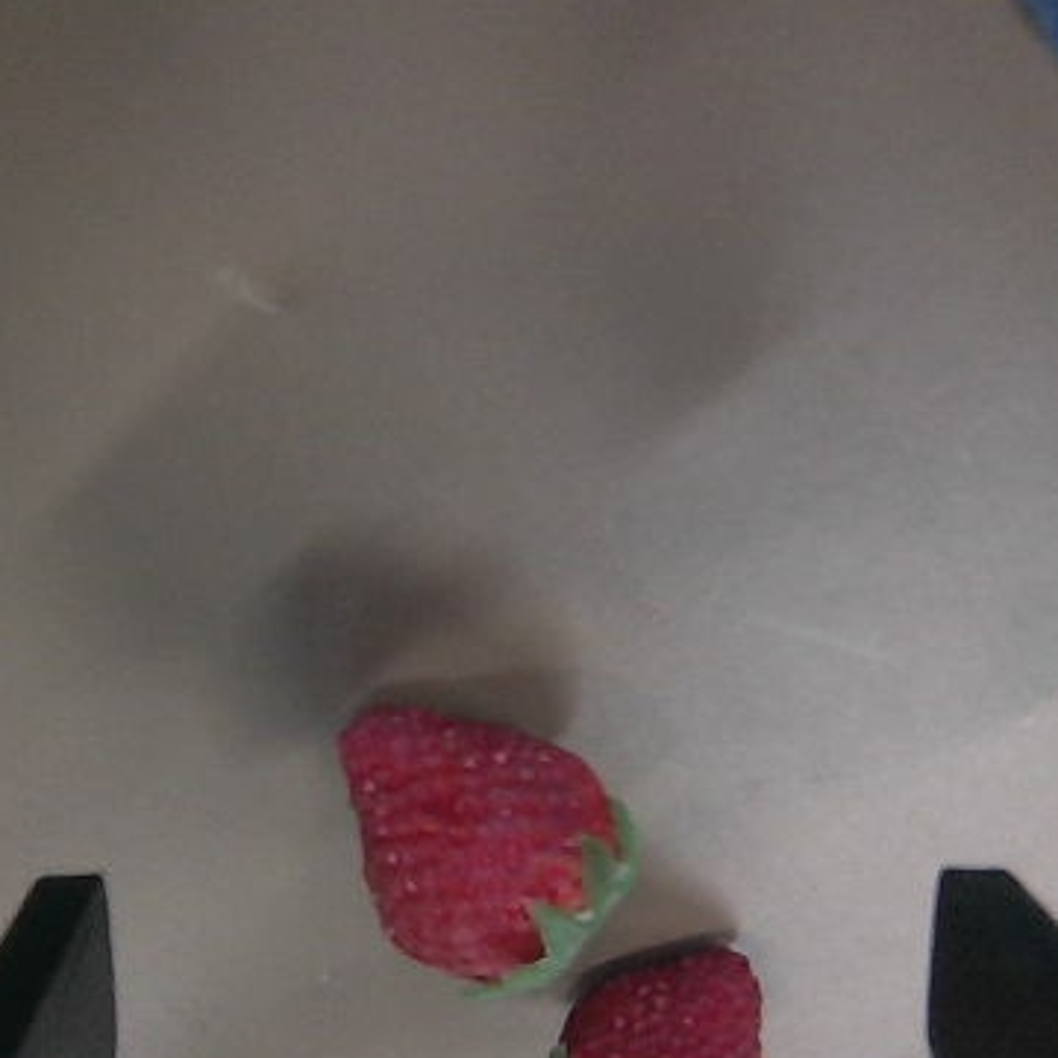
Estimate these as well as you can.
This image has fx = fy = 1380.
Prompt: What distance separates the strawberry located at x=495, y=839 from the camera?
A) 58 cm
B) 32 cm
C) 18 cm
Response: C

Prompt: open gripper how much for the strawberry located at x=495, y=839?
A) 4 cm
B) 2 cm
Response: A

